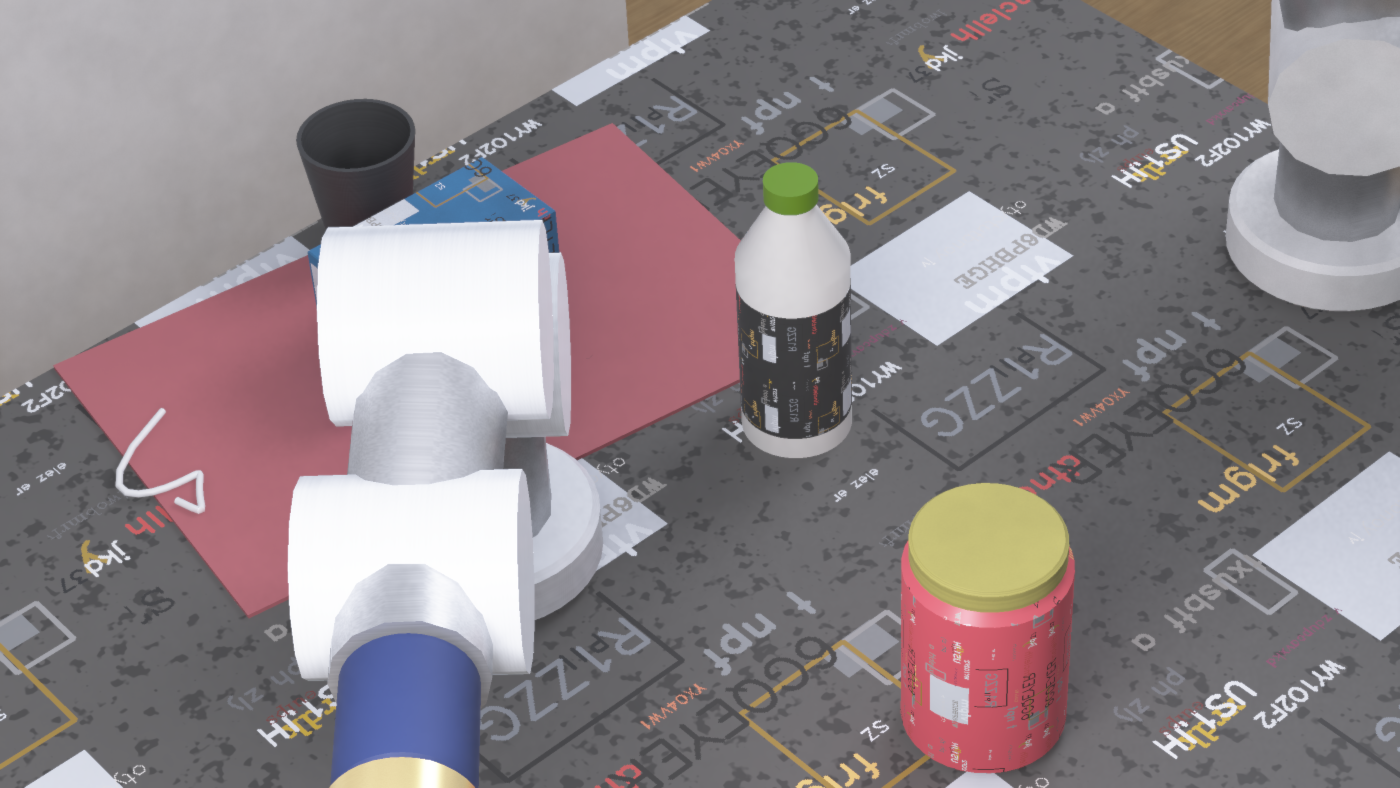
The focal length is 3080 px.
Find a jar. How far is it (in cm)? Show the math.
Position in the image: (986, 627)
Edges: (988, 483), (988, 772)
Size in pixels = 772 - 483 = 289 px
True size: about 15.1 cm
Distance from the camera = focal length * true size / size in pixels = 3080 * 15.1 / 289 = 160.9 cm
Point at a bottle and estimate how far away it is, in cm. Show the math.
Position in the image: (794, 321)
Edges: (737, 310), (850, 309)
Size in pixels = sqrt((850 - 737)^2 + (310 - 309)^2) = 113 px
True size: about 6.3 cm
Distance from the camera = focal length * true size / size in pixels = 3080 * 6.3 / 113 = 171.7 cm
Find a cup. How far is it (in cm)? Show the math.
Position in the image: (357, 159)
Edges: (308, 177), (414, 140)
Size in pixels = sqrt((414 - 308)^2 + (177 - 140)^2) = 112 px
True size: about 6.7 cm
Distance from the camera = focal length * true size / size in pixels = 3080 * 6.7 / 112 = 184.2 cm
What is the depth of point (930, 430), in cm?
177.2
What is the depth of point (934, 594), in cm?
150.6
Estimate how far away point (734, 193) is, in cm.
194.0
